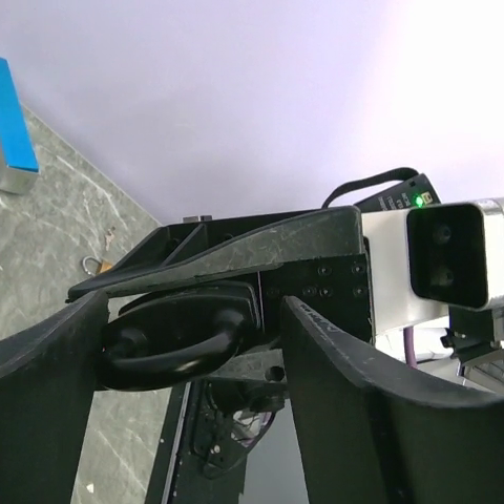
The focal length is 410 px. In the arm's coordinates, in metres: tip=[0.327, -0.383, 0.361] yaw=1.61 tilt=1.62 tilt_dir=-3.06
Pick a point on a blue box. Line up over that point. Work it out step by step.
Blue box: pixel (13, 160)
Going straight down, the gripper lands at: (194, 303)
Error right in the picture ≈ -0.057 m
Error up in the picture ≈ 0.327 m
Picture right, in the arm's axes = (cos(yaw), sin(yaw)) = (cos(1.61), sin(1.61)) = (-0.039, 0.999)
Picture up, in the arm's axes = (-sin(yaw), cos(yaw)) = (-0.999, -0.039)
Move = error right × picture right + error up × picture up = -0.057 × (-0.039, 0.999) + 0.327 × (-0.999, -0.039) = (-0.324, -0.070) m
Goal = tip + move = (0.327, -0.383) + (-0.324, -0.070) = (0.003, -0.453) m
Distance to move = √((-0.324)² + (-0.070)²) = 0.331 m
Already lined up (within 0.02 m)? 0.331 ≥ 0.02, so no
